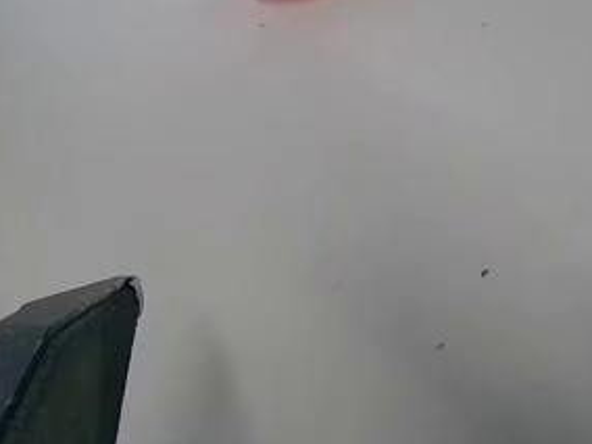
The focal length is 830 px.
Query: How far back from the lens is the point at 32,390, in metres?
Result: around 0.071 m
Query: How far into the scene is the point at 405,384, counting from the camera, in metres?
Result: around 0.117 m
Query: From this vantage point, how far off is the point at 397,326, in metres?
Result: around 0.123 m
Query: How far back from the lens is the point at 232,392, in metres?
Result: around 0.124 m
